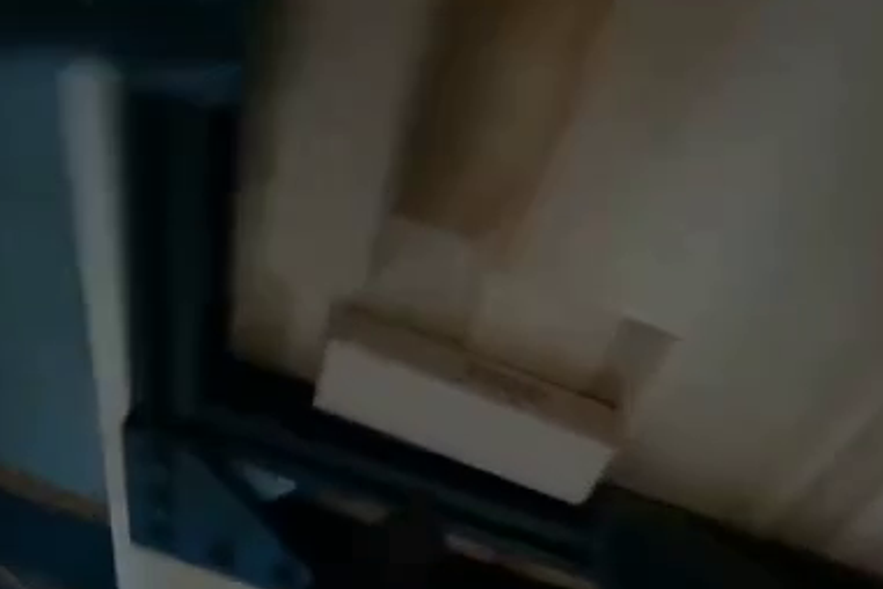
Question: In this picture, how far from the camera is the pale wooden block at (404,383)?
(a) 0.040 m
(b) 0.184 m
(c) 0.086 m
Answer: b

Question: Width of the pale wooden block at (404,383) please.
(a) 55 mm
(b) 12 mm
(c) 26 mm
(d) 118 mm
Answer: c

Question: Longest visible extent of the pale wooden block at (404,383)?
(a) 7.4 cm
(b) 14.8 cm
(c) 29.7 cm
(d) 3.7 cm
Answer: a

